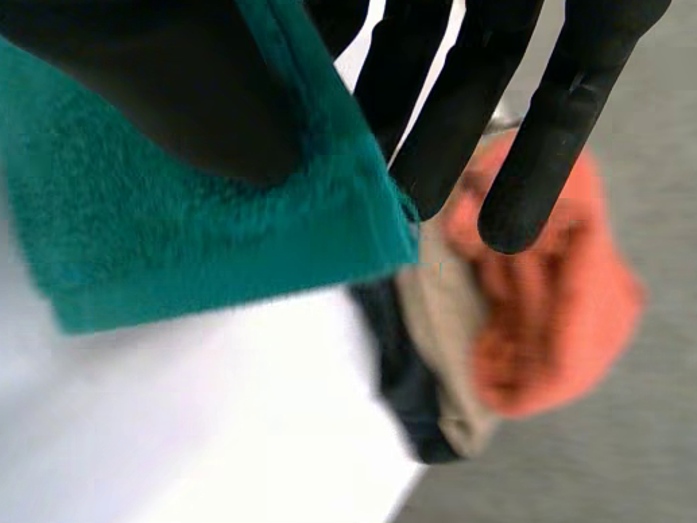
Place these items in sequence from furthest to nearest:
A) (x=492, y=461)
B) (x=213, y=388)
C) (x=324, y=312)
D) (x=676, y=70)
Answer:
1. (x=492, y=461)
2. (x=676, y=70)
3. (x=324, y=312)
4. (x=213, y=388)

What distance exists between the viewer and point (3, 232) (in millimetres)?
247

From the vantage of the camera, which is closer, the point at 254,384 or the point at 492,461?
the point at 254,384

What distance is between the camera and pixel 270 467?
339mm

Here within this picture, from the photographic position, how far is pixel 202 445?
1.004ft

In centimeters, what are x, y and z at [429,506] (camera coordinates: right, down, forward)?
(17.8, 53.9, 119.1)

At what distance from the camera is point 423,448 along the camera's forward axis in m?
0.428

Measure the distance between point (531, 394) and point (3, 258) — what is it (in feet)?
1.023

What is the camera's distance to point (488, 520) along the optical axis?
1.101m

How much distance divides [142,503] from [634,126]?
65.7 cm

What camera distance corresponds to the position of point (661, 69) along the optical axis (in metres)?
0.604

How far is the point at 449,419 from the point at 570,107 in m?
0.315

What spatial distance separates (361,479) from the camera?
398 millimetres

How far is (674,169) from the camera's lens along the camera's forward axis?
641 millimetres

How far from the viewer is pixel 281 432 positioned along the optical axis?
349mm

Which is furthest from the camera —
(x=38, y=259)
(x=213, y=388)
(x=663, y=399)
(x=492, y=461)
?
(x=492, y=461)

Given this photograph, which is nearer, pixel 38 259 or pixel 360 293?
pixel 38 259

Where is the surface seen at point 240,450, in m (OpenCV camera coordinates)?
(-0.065, 0.114, 0.325)

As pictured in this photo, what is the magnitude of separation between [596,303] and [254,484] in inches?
9.26

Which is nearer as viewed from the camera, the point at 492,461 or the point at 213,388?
the point at 213,388

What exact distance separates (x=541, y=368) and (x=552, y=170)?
25.3cm

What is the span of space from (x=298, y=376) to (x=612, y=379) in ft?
2.055

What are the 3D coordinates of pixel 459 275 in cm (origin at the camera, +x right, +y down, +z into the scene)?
(7.8, 1.0, 37.6)
